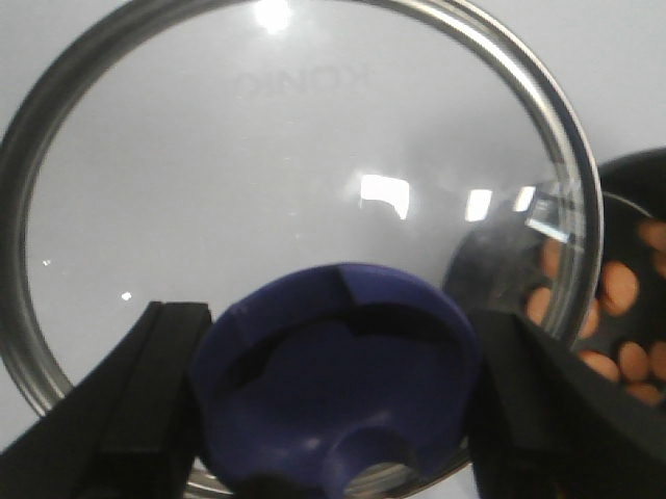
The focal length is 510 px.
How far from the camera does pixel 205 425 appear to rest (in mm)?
90

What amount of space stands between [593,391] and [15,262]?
155 mm

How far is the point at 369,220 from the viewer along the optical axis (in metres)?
0.306

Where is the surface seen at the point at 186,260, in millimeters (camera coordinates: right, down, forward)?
(-85, 20, 294)

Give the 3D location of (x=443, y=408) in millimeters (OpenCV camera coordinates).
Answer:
(20, 34, 95)

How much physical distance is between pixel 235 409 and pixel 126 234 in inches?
8.78

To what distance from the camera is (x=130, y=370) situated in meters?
0.088

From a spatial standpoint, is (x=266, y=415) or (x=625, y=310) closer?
(x=266, y=415)

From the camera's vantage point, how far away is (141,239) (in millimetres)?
291

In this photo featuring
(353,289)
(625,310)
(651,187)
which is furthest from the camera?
(625,310)

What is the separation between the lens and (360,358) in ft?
0.299

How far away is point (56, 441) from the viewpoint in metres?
0.073

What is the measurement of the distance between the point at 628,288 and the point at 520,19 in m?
0.171

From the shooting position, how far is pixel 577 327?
0.541 feet

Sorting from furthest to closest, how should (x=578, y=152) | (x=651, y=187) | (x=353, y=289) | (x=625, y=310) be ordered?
(x=625, y=310) → (x=651, y=187) → (x=578, y=152) → (x=353, y=289)

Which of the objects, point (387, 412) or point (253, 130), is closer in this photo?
point (387, 412)

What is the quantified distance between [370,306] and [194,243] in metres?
0.226

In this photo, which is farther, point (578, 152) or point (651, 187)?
point (651, 187)

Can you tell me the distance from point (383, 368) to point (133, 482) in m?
0.043

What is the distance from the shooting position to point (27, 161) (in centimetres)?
14.9

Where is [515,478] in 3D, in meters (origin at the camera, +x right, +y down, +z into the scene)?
(0.028, 0.039, 0.079)

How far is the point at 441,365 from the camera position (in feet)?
0.305

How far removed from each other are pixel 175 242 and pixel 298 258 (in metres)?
0.071
